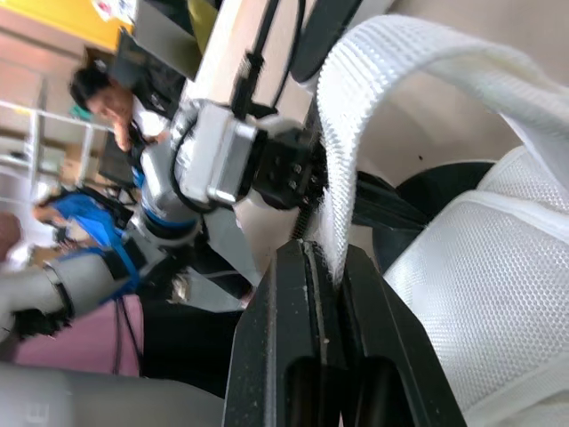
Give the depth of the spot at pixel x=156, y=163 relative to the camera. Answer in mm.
289 mm, roughly.
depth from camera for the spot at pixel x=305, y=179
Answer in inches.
Close to 8 in.
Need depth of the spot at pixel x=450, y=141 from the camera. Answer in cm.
21 cm from the camera.
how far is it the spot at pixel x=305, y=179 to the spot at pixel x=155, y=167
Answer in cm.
Approximately 15 cm.
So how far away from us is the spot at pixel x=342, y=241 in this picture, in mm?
Close to 70 mm.
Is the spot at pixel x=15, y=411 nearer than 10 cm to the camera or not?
No.
